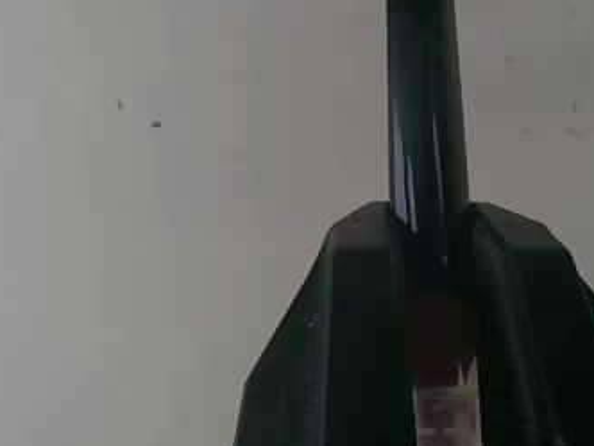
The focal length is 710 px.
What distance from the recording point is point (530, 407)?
62 millimetres

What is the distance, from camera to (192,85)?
208 millimetres

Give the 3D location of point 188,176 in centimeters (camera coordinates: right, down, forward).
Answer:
(-2.9, -1.3, 19.4)

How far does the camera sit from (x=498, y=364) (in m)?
0.072

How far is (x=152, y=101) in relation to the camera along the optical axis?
0.212 m

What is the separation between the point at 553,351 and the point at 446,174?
0.035 metres

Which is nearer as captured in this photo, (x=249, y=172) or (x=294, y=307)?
(x=294, y=307)

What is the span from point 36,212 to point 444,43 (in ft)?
0.490

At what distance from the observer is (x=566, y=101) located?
0.160m

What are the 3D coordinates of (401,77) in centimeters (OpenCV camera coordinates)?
(1.5, -2.1, 9.9)

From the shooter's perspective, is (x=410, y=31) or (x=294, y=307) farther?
(x=410, y=31)

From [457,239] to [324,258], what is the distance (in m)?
0.021

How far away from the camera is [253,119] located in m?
0.192

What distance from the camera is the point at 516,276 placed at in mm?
71

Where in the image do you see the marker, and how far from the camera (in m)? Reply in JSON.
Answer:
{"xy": [424, 45], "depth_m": 0.099}

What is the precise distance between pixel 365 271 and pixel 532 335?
0.72 inches

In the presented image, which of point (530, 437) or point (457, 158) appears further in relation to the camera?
point (457, 158)

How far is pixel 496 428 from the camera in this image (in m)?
0.073
